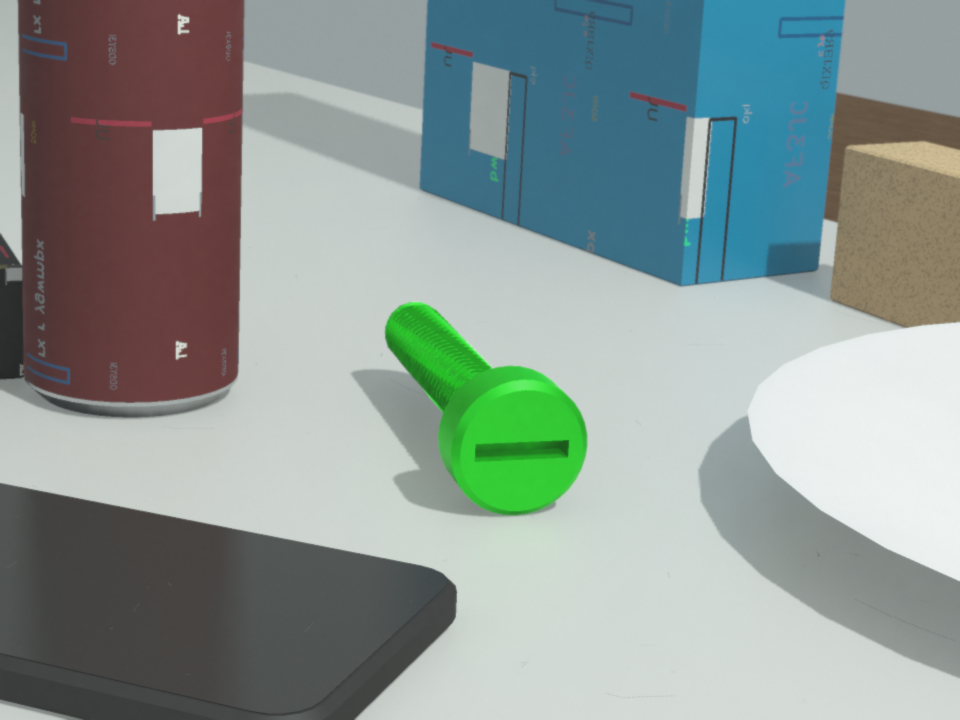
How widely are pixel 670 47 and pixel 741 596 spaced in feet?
0.903

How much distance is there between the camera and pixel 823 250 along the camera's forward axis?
2.253 ft

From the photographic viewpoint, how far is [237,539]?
374 mm

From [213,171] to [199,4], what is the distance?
1.56 inches

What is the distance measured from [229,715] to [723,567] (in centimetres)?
12.7

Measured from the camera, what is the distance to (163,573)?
1.167ft

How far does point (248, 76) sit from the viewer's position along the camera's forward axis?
3.371 ft

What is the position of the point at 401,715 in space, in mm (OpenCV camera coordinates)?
(-13, 59, 324)

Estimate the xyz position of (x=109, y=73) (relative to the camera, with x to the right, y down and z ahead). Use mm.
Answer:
(-84, -65, 440)

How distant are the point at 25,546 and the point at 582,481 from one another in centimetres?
13.2

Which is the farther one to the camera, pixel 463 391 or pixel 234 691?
pixel 463 391

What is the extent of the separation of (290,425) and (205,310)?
0.113 feet

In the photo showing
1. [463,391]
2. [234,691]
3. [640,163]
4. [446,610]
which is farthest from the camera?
[640,163]

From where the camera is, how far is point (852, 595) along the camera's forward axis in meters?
0.383

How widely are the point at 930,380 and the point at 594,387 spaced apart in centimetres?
8.6

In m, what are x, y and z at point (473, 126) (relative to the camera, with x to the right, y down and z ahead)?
(-0.002, -0.086, 0.717)

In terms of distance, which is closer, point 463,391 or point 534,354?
point 463,391

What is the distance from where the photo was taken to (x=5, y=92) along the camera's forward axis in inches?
36.82

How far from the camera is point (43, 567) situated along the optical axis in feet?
1.167

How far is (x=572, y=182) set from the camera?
2.189ft

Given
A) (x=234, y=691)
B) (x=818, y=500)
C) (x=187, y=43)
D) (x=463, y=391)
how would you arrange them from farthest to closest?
(x=187, y=43) > (x=463, y=391) > (x=818, y=500) > (x=234, y=691)

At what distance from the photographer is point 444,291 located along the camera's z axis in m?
0.602
